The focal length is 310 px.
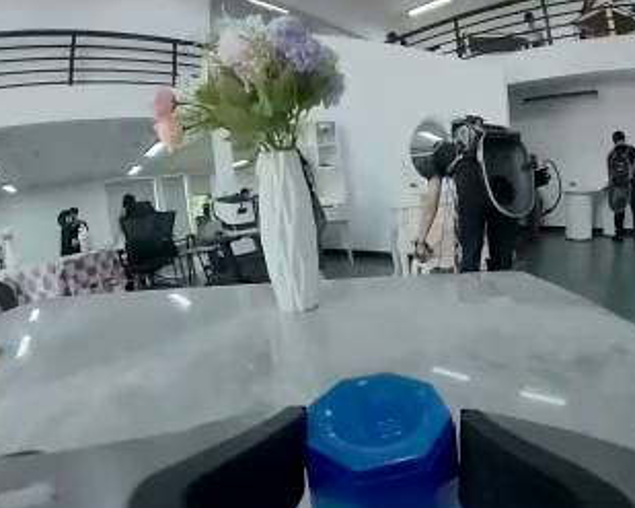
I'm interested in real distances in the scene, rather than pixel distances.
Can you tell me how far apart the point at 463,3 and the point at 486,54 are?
3.588 meters

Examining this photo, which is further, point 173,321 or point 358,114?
point 358,114

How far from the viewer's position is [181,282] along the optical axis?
13.399ft

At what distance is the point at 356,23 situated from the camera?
659.2 centimetres

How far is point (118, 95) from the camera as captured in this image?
3821 millimetres

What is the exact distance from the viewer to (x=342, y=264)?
13.135 feet

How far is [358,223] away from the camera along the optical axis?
418.4 cm

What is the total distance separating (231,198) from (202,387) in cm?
427.7

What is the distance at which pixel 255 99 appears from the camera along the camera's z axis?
0.366m

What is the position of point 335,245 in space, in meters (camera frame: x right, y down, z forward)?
(0.264, -0.122, 4.551)

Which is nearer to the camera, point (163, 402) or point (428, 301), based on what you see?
point (163, 402)

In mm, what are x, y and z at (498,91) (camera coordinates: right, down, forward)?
(1738, -1664, 2562)

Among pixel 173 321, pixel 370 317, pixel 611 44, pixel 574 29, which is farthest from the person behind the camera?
pixel 574 29

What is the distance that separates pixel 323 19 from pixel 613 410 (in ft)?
25.917

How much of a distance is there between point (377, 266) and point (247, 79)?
3462 mm

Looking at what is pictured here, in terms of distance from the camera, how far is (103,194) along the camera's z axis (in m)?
7.087

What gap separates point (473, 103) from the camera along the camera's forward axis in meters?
2.778

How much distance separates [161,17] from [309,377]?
600.6cm

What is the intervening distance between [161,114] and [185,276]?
4429 millimetres

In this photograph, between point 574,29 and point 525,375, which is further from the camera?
point 574,29

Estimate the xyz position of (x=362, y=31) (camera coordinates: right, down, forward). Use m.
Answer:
(0.899, -5.494, 6.733)

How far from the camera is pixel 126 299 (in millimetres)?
624

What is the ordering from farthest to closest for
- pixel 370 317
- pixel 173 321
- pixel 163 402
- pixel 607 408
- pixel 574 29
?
pixel 574 29 > pixel 173 321 > pixel 370 317 > pixel 163 402 > pixel 607 408
